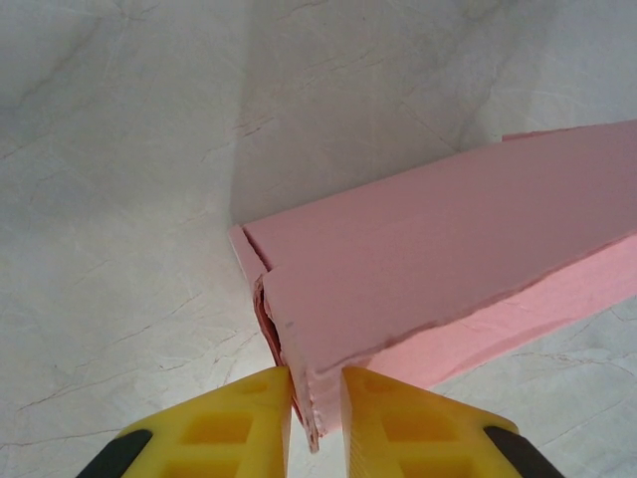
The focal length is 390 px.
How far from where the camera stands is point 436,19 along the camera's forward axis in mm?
206

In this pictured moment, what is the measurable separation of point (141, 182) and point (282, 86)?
7.9cm

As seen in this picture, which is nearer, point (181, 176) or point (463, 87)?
point (181, 176)

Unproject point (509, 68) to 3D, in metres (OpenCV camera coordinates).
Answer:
(0.112, -0.098, 0.222)

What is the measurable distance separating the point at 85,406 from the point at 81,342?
0.030 metres

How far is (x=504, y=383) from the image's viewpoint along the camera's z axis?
0.240 meters

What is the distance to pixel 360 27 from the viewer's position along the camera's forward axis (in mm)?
195

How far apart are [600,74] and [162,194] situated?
0.269 meters

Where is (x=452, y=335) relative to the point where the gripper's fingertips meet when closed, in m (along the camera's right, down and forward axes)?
(0.034, -0.012, 0.003)

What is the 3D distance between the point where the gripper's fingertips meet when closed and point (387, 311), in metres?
0.025

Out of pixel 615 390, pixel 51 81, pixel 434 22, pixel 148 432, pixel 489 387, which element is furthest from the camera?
pixel 615 390

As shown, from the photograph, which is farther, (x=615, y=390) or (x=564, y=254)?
(x=615, y=390)

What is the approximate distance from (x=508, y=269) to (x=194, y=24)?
6.42 inches

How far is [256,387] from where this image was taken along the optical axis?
0.260 ft

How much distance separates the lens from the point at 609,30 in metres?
0.240

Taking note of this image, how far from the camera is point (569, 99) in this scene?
236mm

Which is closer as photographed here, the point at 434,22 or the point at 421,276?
the point at 421,276

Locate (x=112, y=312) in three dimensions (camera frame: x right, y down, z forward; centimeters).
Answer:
(-8.9, 3.2, 17.3)

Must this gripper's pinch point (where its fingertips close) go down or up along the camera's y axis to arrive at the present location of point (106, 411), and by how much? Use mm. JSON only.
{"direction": "down", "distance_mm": 43}

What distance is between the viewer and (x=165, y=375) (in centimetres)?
18.2

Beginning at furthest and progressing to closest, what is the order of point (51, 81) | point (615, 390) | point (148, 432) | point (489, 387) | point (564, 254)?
1. point (615, 390)
2. point (489, 387)
3. point (51, 81)
4. point (564, 254)
5. point (148, 432)

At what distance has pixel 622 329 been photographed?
0.266 metres

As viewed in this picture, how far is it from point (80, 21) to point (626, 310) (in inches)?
14.04

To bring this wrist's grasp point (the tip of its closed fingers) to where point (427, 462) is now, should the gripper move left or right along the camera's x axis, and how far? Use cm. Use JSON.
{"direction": "right", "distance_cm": 1.6}

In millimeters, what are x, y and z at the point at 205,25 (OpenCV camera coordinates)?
(-48, -96, 174)

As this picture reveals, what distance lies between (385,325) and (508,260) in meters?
0.038

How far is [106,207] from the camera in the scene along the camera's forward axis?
16.9 cm
